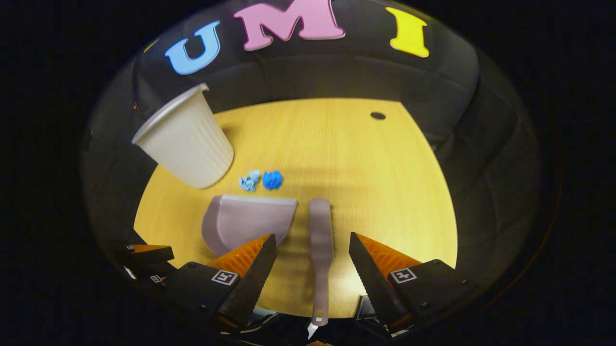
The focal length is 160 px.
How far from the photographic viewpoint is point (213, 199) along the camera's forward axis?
12.37 inches

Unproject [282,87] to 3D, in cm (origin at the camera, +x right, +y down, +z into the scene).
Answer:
(-11.1, -42.2, 53.5)

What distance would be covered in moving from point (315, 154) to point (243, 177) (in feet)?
0.617

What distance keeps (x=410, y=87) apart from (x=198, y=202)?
0.900 metres

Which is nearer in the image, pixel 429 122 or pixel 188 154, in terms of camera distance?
pixel 188 154

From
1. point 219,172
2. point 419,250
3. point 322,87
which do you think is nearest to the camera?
point 419,250

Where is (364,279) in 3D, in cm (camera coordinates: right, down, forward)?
(4.3, 9.0, 8.9)

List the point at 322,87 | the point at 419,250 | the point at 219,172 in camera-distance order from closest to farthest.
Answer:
1. the point at 419,250
2. the point at 219,172
3. the point at 322,87

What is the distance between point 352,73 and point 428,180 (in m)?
0.500

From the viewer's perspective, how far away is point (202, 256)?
0.250 metres

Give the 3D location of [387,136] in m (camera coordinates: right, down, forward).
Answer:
(0.225, -0.131, 0.392)

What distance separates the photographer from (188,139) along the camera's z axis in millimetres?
239

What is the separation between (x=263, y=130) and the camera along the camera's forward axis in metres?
0.471

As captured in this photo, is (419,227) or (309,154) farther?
(309,154)

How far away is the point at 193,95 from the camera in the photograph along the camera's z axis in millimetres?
198

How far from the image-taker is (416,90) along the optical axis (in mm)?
449

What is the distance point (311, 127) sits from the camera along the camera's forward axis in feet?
1.466

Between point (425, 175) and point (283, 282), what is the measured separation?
0.410m

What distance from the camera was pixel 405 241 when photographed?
0.230 metres

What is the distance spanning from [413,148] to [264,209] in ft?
1.390

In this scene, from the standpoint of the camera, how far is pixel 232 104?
0.598 meters

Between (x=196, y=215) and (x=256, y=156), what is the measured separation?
0.247m

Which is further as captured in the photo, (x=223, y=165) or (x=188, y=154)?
(x=223, y=165)
